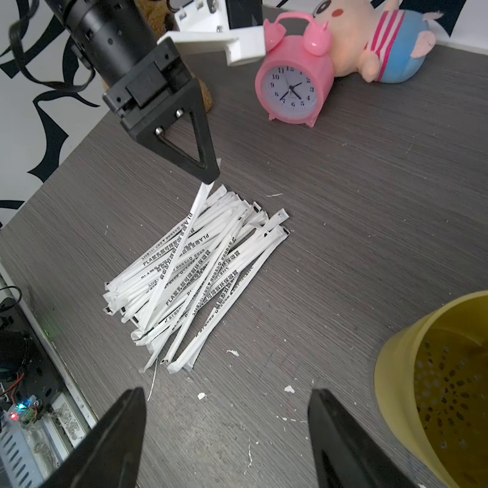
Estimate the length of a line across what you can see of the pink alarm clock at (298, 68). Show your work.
Physical size ≈ 9.4 cm
Edge pixels: (263, 63), (333, 73)
Size in pixels = √((333 - 263)² + (73 - 63)²) = 71 px
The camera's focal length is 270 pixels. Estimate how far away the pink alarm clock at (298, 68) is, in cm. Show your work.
Depth = focal length × physical size / size in pixels = 270 × 9.4 / 71 = 35.7 cm
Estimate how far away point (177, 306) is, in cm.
38.2
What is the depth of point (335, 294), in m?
0.330
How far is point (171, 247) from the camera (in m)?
0.415
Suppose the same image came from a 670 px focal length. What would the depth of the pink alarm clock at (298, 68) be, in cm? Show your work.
Depth = focal length × physical size / size in pixels = 670 × 9.4 / 71 = 88.7 cm
